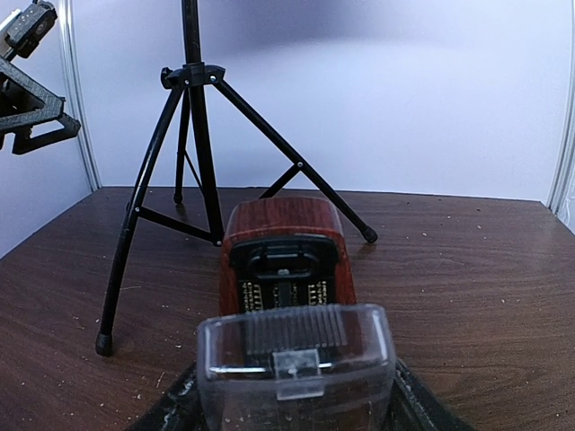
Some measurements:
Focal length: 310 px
Measured from the camera, the metronome at [286, 237] is 89 millimetres away.
Measured from the camera, the spot at [382, 31] is 475 millimetres away.
Measured from the camera, the tripod legs at [128, 227] is 276 millimetres away.
Measured from the camera, the spot at [152, 143] is 289 millimetres away.
Measured from the camera, the spot at [517, 221] is 460 millimetres away.
